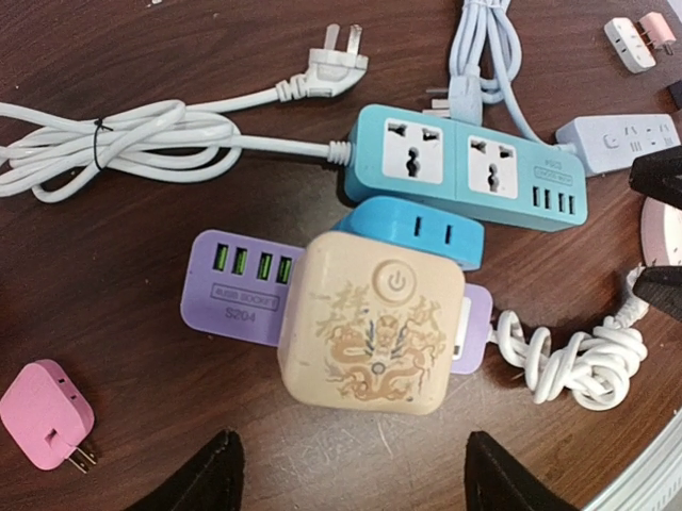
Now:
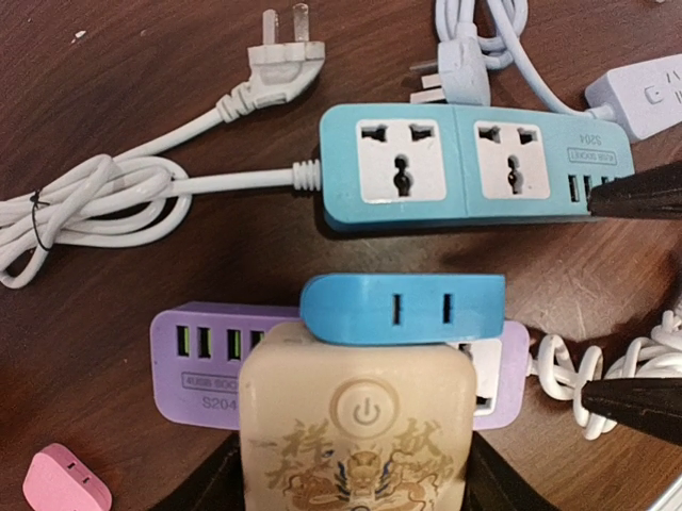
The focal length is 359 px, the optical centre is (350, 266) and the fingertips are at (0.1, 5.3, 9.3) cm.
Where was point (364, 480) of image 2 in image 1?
[385, 340]
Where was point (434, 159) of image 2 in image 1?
[436, 155]
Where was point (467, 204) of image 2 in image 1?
[456, 191]
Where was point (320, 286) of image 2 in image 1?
[370, 202]
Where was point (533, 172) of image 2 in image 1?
[506, 179]
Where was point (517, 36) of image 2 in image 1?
[509, 82]
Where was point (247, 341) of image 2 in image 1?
[277, 264]
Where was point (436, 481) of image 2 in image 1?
[433, 353]
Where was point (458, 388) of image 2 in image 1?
[454, 283]
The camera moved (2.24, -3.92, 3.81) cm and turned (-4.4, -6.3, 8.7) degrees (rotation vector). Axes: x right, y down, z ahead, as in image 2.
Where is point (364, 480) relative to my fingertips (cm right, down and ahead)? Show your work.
In image 1: (385, 340)
Lens distortion: too large to triangulate
Depth: about 7.2 cm
Right of the camera: about 0.3 cm
Down from the camera: about 4.9 cm
Offset = (right, down, depth) - fingertips = (0.3, 4.9, 7.2) - (0.1, 5.3, 9.3) = (0.2, -0.4, -2.1) cm
Between the fingers? maybe
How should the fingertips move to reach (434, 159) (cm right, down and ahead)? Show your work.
In image 1: (436, 155)
Lens distortion: small
Corrected for the turn = (436, 155) rotated by (4.4, 6.3, -8.7) degrees = (461, 104)
Disparity in y = 104 - 159 = -55 px
Pixels from centre = 104 - 266 = -162 px
Depth = (focal length * move down - pixels from centre * move ahead) / disparity = (359 * (-3.92) - (-162) * 3.81) / (-55) = (-1407.28 - (-617.22)) / (-55) = -790.06 / (-55) = 14.4 cm
Right of the camera: about 3.5 cm
Down from the camera: about -4.5 cm
Offset = (right, down, depth) - fingertips = (3.5, -4.5, 14.4) - (0.1, 5.3, 9.3) = (3.4, -9.8, 5.1) cm
Between the fingers? no
